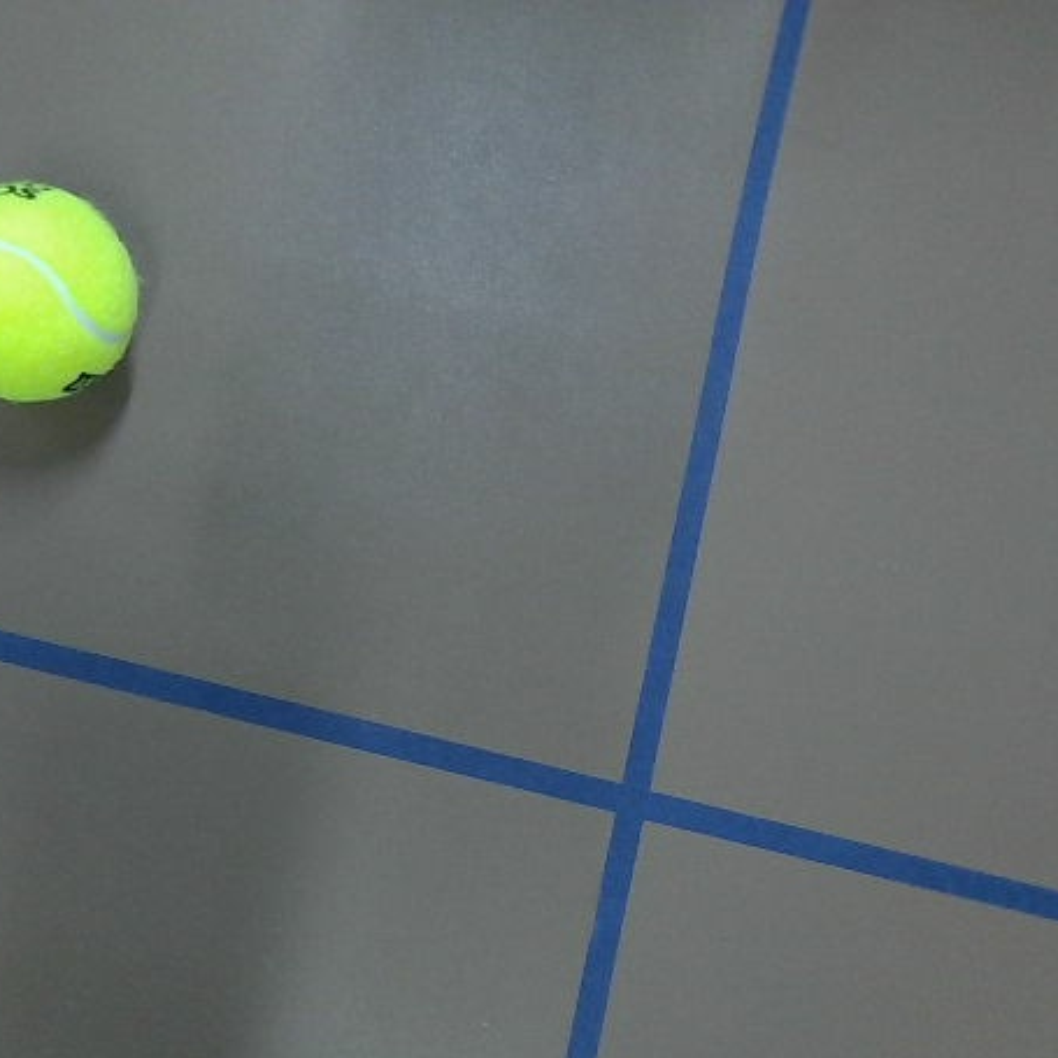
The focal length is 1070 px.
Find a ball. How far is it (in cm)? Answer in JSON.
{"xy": [22, 268], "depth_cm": 31.4}
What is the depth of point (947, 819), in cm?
37.6
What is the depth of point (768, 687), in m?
0.38
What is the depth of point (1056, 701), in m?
0.39
